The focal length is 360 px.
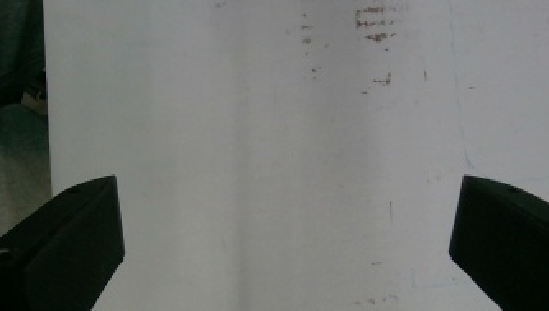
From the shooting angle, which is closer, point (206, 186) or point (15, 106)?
point (206, 186)

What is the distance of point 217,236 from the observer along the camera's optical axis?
0.247 metres

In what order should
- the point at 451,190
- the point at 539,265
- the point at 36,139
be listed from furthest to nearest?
the point at 36,139 > the point at 451,190 > the point at 539,265

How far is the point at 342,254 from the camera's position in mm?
260

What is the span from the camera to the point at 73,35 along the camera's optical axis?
24.2 centimetres

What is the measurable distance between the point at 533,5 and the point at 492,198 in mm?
297

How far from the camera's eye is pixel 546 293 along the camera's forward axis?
0.073 meters

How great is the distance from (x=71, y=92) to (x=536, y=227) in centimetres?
26.0

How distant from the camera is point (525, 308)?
3.08 inches

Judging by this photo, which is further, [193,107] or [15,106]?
[15,106]

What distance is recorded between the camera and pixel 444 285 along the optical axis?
27.0 centimetres

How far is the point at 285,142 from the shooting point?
0.854 ft

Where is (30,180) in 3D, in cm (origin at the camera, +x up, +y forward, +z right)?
(-2.3, 32.3, -23.1)

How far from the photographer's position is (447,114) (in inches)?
11.13

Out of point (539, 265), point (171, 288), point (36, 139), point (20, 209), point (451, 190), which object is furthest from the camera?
point (36, 139)

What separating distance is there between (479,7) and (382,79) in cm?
10.2

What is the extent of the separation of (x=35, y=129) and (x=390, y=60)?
0.344m

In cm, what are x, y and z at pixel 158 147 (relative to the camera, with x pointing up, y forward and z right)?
(0.6, 24.6, -8.1)

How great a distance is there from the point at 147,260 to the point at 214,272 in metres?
0.047

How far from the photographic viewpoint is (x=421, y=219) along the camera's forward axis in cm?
27.2

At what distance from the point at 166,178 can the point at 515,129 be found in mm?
270

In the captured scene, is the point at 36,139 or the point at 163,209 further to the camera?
the point at 36,139

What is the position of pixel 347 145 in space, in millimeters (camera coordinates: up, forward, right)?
(7, 268, 53)
